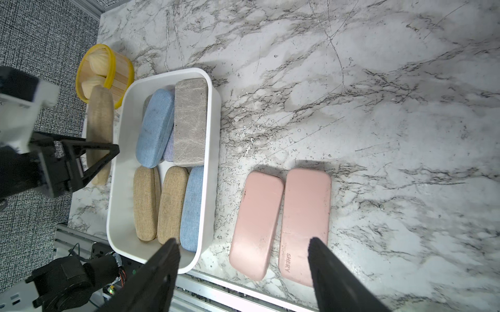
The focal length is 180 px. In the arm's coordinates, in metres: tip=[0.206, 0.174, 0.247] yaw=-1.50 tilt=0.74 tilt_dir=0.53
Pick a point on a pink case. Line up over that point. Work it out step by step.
Pink case: at (262, 192)
Spot straight below the gripper: (293, 210)
Offset right in the image ≈ -0.051 m
Offset up in the image ≈ 0.026 m
Image right, in the arm's axes = (cos(yaw), sin(yaw)) = (cos(-1.50), sin(-1.50)) = (0.071, -0.997)
Image up, in the arm's axes = (-sin(yaw), cos(yaw)) = (0.997, 0.071)
Move = offset right * image right + offset up * image up = -0.051 * (0.071, -0.997) + 0.026 * (0.997, 0.071) = (0.022, 0.053) m
New position = tip + move = (0.206, 0.174) + (0.022, 0.053) = (0.228, 0.227) m
Length of the move = sqrt(0.022^2 + 0.053^2) = 0.057 m
Lined up before moving (within 0.02 m)? 0.057 >= 0.02, so no
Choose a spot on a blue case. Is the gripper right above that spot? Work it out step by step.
Blue case: at (158, 115)
Spot straight below the gripper: (293, 210)
Offset right in the image ≈ -0.253 m
Offset up in the image ≈ 0.168 m
Image right, in the arm's axes = (cos(yaw), sin(yaw)) = (cos(-1.50), sin(-1.50)) = (0.071, -0.997)
Image up, in the arm's axes = (-sin(yaw), cos(yaw)) = (0.997, 0.071)
Move = offset right * image right + offset up * image up = -0.253 * (0.071, -0.997) + 0.168 * (0.997, 0.071) = (0.150, 0.264) m
New position = tip + move = (0.206, 0.174) + (0.150, 0.264) = (0.356, 0.438) m
Length of the move = sqrt(0.150^2 + 0.264^2) = 0.304 m
Lined up (within 0.02 m)? 0.304 >= 0.02, so no
